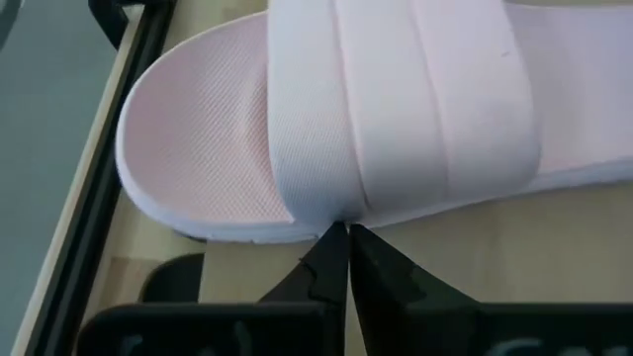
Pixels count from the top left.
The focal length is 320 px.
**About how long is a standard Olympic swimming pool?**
50 metres

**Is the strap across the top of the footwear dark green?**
No, the strap is a pale whitish pink.

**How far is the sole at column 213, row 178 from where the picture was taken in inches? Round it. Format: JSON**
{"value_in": 6}

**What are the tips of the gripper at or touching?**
the edge of a pale slide sandal

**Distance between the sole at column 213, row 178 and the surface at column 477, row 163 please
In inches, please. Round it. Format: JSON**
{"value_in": 4}

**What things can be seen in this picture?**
a pale slide sandal, black gripper fingers, a tan surface with a black edge strip, a grey area

